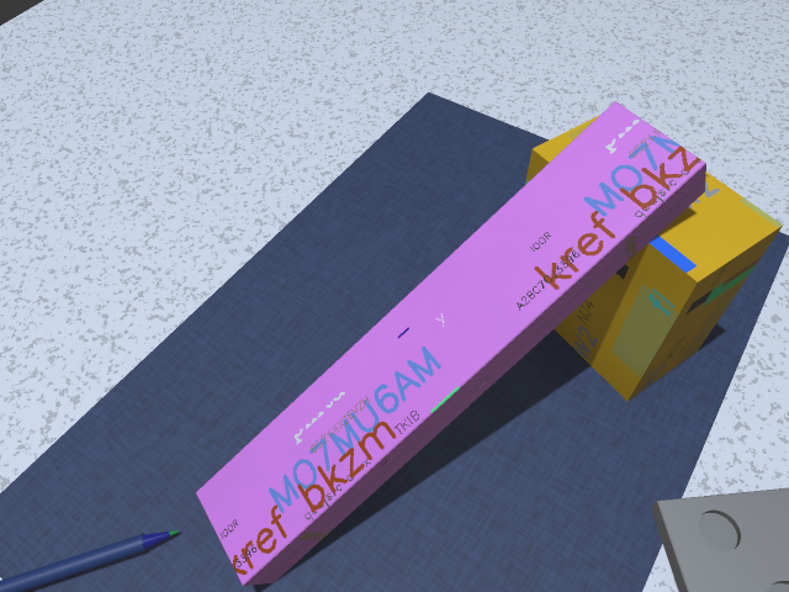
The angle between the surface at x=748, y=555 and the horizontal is 0°.
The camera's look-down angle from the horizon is 53°.
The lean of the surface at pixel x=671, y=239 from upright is 90°.
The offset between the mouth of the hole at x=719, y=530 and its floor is 0.4 cm.
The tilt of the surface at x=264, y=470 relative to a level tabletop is 27°.
